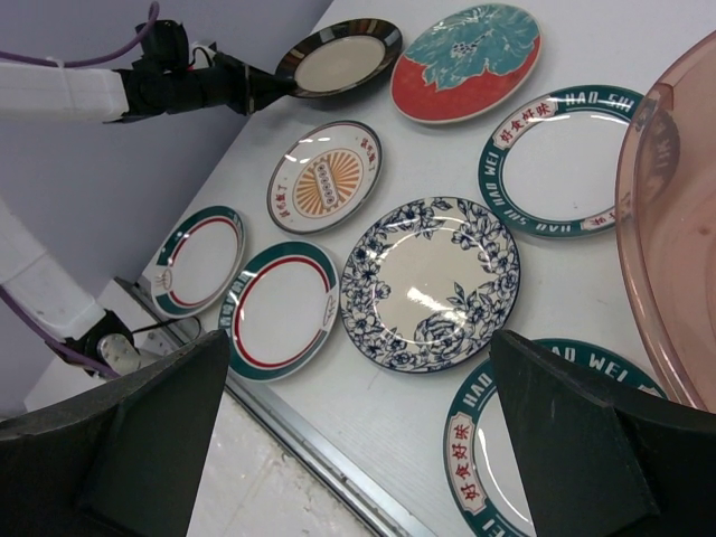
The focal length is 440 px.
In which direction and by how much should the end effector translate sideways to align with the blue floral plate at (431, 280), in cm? Right 8.3 centimeters.
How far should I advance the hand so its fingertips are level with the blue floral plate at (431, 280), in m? 0.253 meters.
